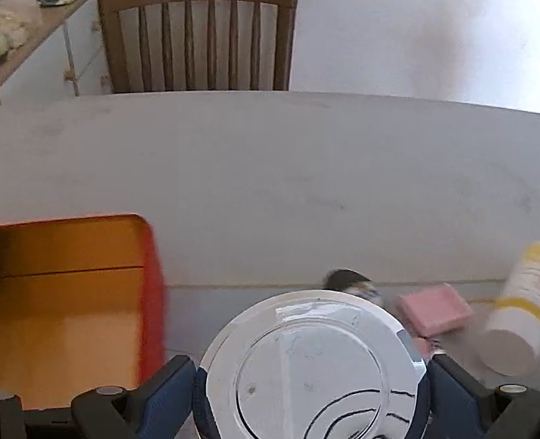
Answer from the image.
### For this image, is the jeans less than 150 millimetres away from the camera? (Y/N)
No jeans in view, so I can't say.

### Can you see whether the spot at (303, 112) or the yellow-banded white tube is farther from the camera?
Of the spot at (303, 112) and the yellow-banded white tube, the camera is farther from the spot at (303, 112).

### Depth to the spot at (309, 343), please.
The range from the camera to the spot at (309, 343) is 146 millimetres.

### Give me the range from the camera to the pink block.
From the viewpoint of this photo, the pink block is 331 millimetres away.

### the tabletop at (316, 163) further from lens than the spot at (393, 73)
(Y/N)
N

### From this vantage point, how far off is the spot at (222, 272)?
The camera sees the spot at (222, 272) at a depth of 375 millimetres.

